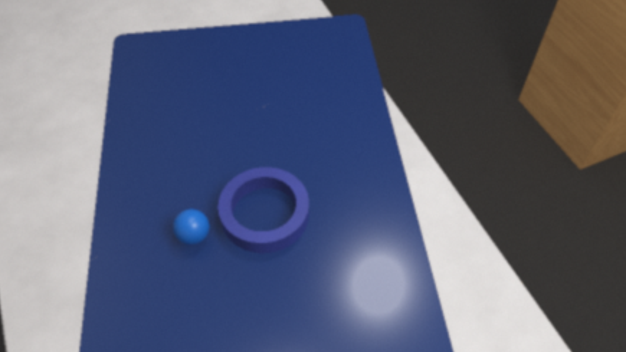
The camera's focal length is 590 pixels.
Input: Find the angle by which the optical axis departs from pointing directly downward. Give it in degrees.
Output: 36 degrees.
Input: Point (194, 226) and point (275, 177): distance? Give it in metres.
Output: 0.11 m.
